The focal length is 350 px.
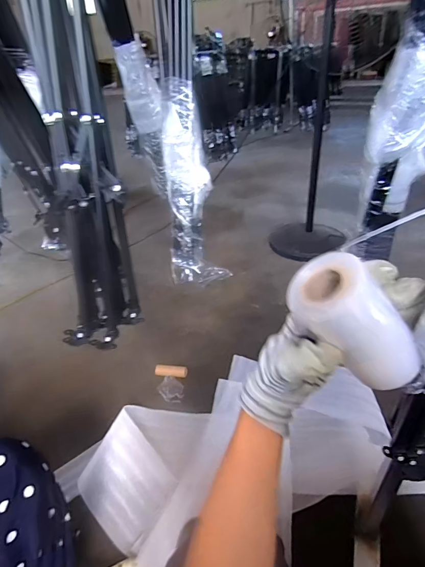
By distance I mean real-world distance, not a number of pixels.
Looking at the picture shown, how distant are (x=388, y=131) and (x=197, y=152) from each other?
31.0 cm

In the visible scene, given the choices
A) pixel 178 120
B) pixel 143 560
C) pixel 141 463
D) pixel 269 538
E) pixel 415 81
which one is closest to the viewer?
pixel 269 538

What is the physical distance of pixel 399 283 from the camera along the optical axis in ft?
0.82

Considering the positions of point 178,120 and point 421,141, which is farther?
point 178,120

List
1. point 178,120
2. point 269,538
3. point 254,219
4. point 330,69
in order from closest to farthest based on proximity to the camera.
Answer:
point 269,538 < point 178,120 < point 330,69 < point 254,219

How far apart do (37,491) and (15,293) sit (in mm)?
1477

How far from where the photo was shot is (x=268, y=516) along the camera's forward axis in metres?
0.30

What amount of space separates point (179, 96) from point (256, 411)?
1.676 ft

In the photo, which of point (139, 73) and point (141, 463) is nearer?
point (139, 73)

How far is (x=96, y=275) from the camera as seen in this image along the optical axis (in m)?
0.41

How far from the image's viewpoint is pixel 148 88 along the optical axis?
2.128ft

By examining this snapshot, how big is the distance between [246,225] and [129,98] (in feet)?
5.63

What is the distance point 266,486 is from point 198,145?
0.53 m

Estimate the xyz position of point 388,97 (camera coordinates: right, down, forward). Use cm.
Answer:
(20.7, -21.8, 41.2)

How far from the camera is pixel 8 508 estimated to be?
1.448ft

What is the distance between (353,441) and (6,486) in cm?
73.5

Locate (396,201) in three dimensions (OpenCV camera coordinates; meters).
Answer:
(0.249, -0.111, 0.474)

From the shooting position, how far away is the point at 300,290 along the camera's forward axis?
23.8 centimetres

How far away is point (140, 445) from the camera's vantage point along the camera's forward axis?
0.92m

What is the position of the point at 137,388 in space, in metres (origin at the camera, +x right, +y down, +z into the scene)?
(-0.259, 0.360, 1.203)

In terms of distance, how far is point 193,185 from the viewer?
0.63 m

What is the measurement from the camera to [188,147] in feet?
1.98

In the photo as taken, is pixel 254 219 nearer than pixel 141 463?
No
